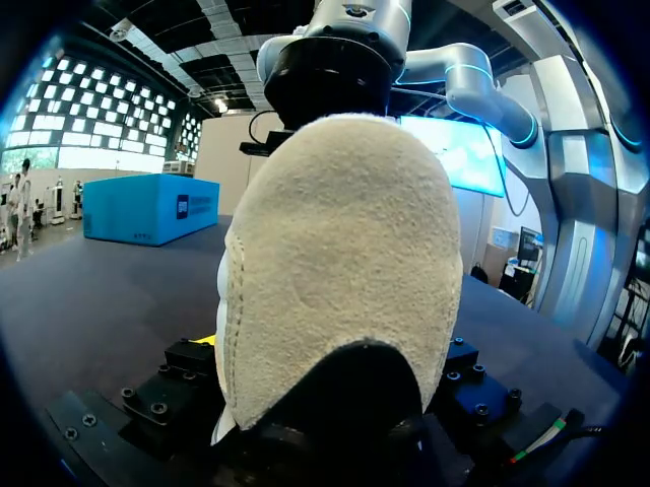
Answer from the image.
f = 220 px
measured depth of point <448, 154>: 154 cm
camera depth of point <236, 112>: 472 cm
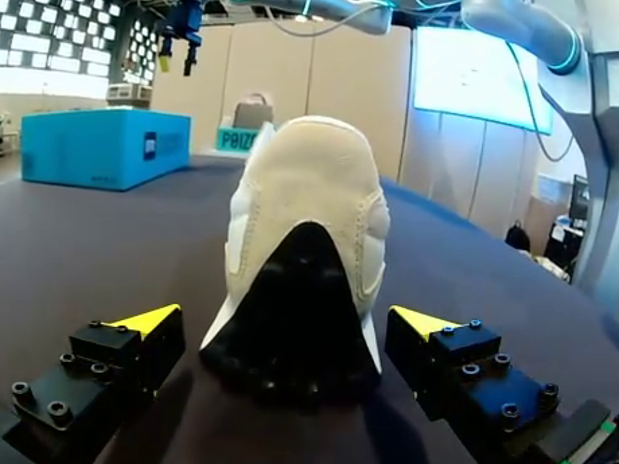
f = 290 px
measured depth of point <189, 36>: 50 cm
camera depth of point <67, 45>: 341 cm
